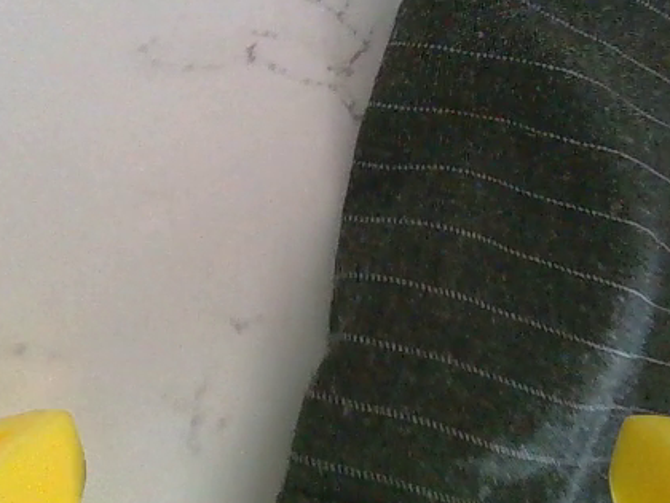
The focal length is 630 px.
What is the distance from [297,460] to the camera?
115 millimetres

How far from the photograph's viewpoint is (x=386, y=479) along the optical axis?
0.114 metres

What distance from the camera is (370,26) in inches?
5.06

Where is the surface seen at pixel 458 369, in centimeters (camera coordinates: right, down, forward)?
(2.3, 2.2, 11.8)

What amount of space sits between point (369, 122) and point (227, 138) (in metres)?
0.029

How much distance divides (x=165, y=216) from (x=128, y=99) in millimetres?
21

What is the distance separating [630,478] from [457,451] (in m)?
0.034

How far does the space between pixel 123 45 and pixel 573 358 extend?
0.334 ft

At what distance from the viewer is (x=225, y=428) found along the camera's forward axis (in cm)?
11.9

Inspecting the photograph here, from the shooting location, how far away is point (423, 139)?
0.403 feet

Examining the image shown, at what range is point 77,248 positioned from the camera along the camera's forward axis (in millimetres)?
104

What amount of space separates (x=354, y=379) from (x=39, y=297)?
0.185 ft

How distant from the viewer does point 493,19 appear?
4.92 inches

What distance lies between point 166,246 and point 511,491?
80 mm

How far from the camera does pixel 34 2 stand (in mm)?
99

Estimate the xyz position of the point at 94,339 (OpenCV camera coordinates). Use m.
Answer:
(-0.041, 0.015, 0.107)

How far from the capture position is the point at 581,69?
0.131 m

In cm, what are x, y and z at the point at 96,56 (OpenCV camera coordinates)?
(-4.0, -3.2, 10.4)
